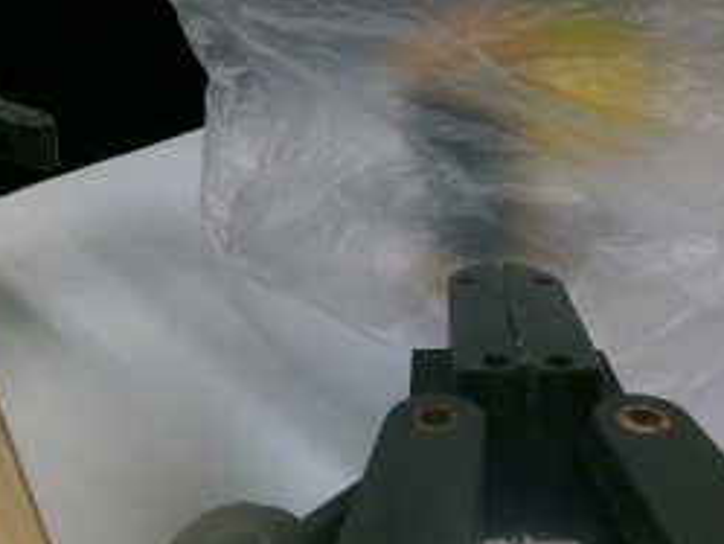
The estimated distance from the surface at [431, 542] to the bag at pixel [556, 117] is 148 mm.
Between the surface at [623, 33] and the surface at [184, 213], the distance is 380 mm.
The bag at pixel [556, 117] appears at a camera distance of 174 mm.
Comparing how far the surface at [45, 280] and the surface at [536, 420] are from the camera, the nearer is the surface at [536, 420].
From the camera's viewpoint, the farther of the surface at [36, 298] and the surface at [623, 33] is the surface at [36, 298].
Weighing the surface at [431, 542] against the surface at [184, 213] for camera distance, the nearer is the surface at [431, 542].
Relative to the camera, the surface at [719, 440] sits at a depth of 215 mm.
